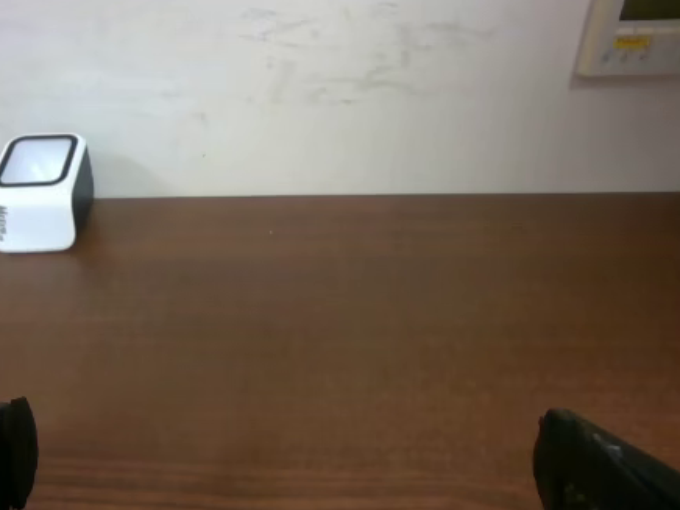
measured depth of the surface at 16,275: 44.1 centimeters.
the surface at 437,343 z-depth: 39.3 centimeters.
distance camera to the surface at 421,192: 64.7 centimeters.
additional distance the surface at 410,19 beyond the surface at 396,392: 19.9 centimeters.
